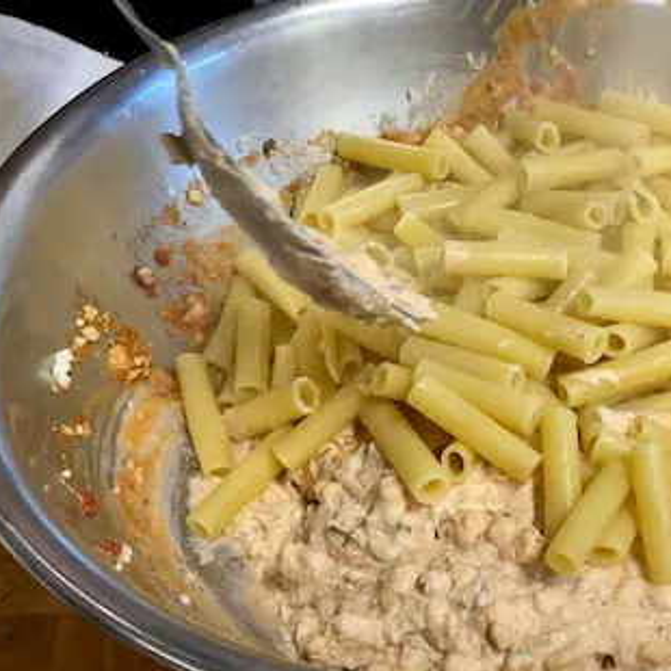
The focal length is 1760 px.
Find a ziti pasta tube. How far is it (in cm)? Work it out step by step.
Pixel: (656, 514)
Edges: (643, 444), (669, 583)
Span in the image = √((669 − 643)² + (583 − 444)²) = 141 px
Actual span ≈ 4.6 cm
Depth = focal length × actual span / span in the image = 1760 × 4.6 / 141 = 57.4 cm
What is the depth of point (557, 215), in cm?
67.0
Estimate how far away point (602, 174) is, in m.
0.680
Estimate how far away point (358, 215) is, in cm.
66.9
